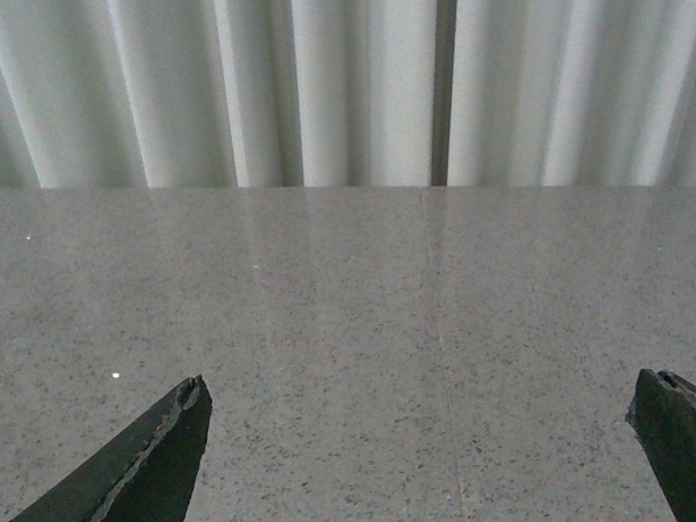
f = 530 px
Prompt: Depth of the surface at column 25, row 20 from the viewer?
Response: Approx. 23.0 inches.

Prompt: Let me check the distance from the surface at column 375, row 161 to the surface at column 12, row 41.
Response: Approx. 16.8 inches.

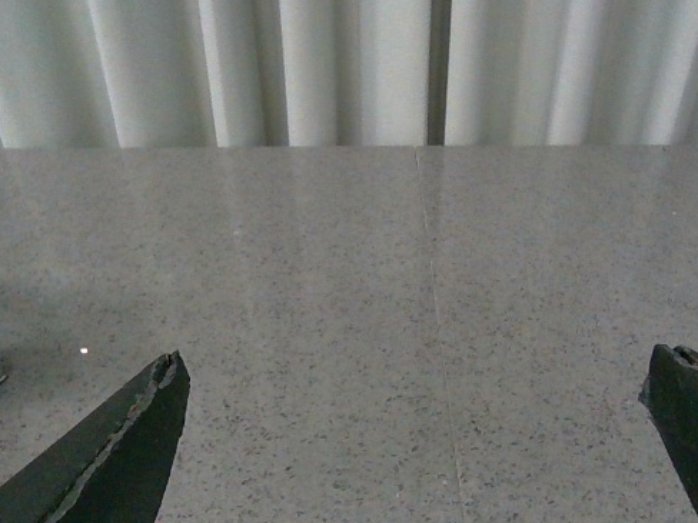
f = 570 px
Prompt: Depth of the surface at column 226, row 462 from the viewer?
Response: Approx. 10.9 inches.

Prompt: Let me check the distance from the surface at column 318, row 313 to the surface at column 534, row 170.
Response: Approx. 12.1 inches.

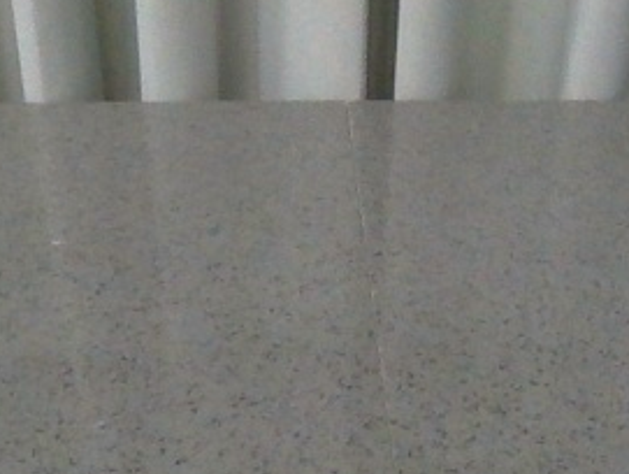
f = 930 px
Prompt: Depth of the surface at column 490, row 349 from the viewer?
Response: Approx. 15.4 inches.

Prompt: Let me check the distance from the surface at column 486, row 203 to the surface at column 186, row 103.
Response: Approx. 8.9 inches.

